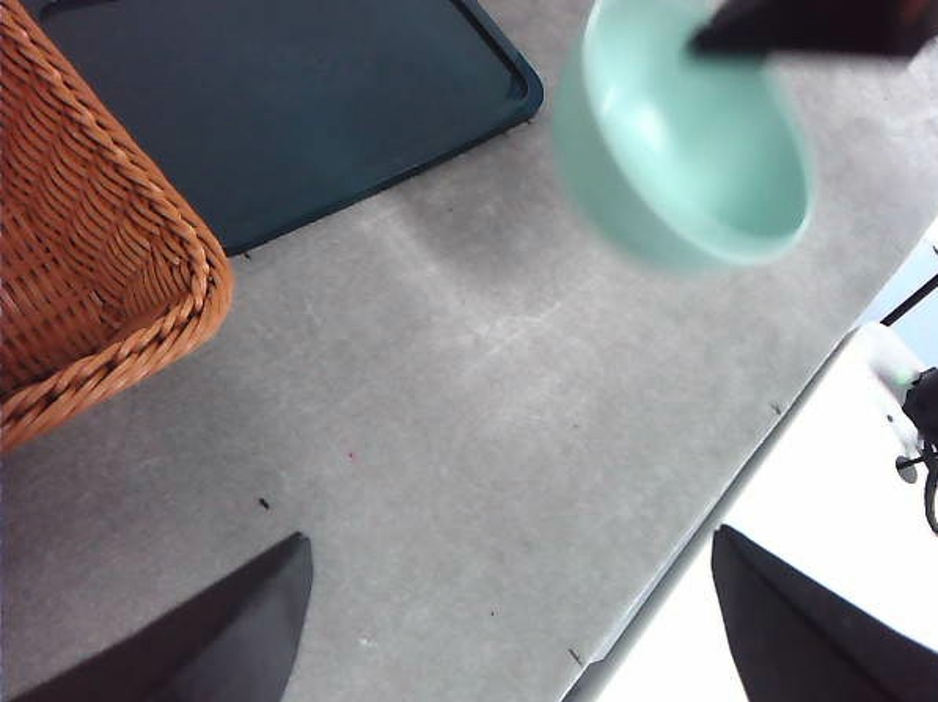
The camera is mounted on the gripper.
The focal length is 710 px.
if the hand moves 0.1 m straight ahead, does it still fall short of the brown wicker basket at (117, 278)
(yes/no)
yes
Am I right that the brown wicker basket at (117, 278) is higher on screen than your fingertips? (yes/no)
Yes.
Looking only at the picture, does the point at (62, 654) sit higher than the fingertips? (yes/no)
No.
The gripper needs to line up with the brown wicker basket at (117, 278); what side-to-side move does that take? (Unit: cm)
About 16.3 cm to the left, I think.
